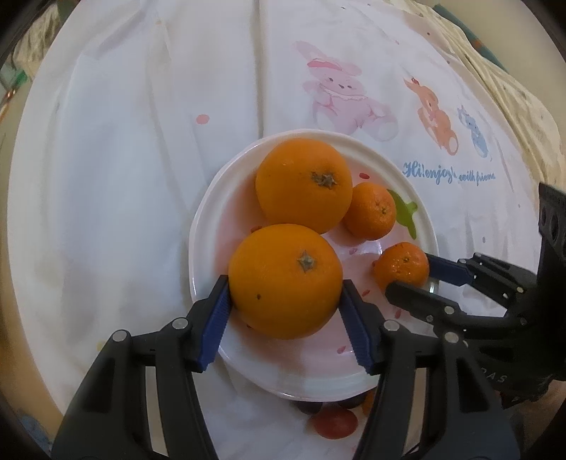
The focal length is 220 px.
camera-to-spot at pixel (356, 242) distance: 6.7 inches
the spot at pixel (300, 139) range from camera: 4.9 inches
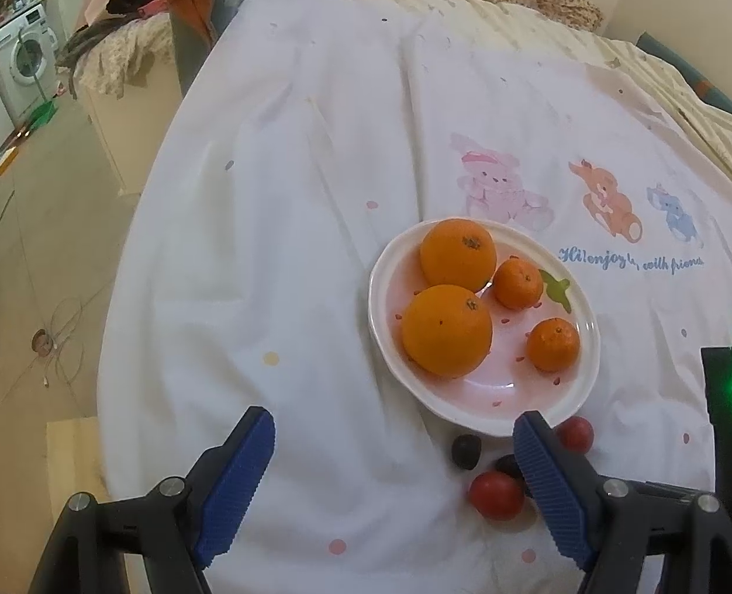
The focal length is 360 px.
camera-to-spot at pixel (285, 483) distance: 7.5 inches
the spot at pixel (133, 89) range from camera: 21.4 inches
